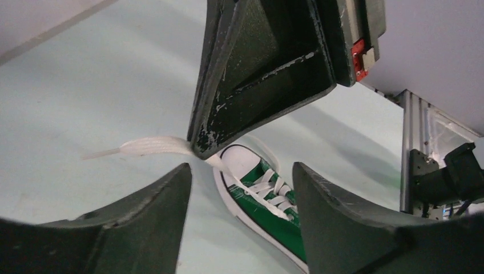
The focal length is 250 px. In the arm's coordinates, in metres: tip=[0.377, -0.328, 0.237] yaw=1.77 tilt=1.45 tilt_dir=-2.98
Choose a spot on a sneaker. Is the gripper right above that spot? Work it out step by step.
Sneaker: at (251, 168)
Where the gripper would land: (195, 236)
Gap right in the picture ~ 0.070 m
Gap up in the picture ~ 0.094 m
Picture right, in the arm's axes = (cos(yaw), sin(yaw)) = (cos(1.77), sin(1.77)) = (-0.198, 0.980)
Picture up, in the arm's axes = (-sin(yaw), cos(yaw)) = (-0.980, -0.198)
Move = gap right * picture right + gap up * picture up = 0.070 * (-0.198, 0.980) + 0.094 * (-0.980, -0.198) = (-0.106, 0.050) m
Target = tip + move = (0.377, -0.328) + (-0.106, 0.050) = (0.271, -0.278) m
Distance to move = sqrt((-0.106)**2 + 0.050**2) = 0.117 m
Lined up (within 0.02 m)? 0.117 >= 0.02, so no
